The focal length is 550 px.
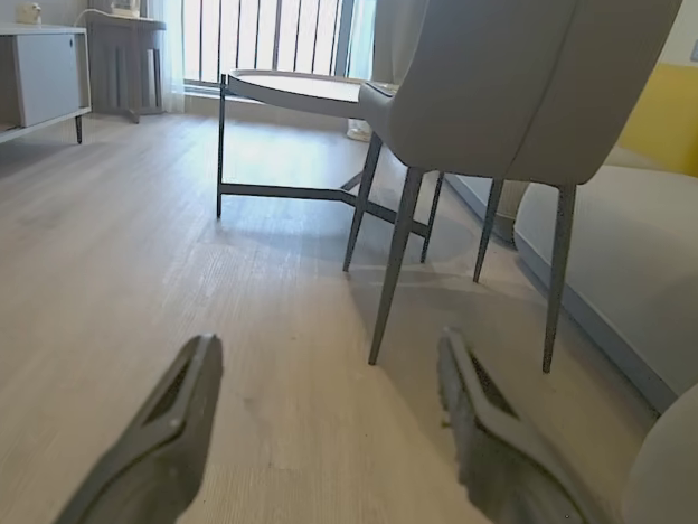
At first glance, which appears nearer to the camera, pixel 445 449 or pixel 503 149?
pixel 445 449

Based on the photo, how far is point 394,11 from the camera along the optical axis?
3.459 metres

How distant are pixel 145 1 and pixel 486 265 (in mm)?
2979

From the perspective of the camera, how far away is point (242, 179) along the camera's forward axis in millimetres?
2286

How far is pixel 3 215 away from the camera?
1649 millimetres

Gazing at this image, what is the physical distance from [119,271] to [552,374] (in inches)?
42.05

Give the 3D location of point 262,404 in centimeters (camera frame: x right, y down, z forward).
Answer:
(-15.5, 25.3, 96.4)

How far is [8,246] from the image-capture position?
1454 mm

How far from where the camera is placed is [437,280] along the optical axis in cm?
156.0

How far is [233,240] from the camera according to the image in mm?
1683

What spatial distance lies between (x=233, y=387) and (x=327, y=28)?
3503 mm

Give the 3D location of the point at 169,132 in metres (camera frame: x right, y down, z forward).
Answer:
(-1.012, -0.730, 3.082)

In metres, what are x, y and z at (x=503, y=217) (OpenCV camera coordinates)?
(0.546, -0.158, 1.943)

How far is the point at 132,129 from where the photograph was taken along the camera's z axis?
3.031m

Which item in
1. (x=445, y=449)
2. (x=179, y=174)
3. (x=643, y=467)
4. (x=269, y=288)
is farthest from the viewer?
(x=179, y=174)

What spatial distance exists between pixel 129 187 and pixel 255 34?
2.270m

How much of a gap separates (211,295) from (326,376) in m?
0.416

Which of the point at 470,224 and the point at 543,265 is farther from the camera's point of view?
the point at 470,224

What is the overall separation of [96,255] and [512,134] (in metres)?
1.106

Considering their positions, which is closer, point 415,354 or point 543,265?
point 415,354

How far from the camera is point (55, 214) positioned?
5.631 feet

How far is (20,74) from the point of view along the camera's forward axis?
192.6 cm

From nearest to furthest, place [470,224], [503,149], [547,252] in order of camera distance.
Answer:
1. [503,149]
2. [547,252]
3. [470,224]
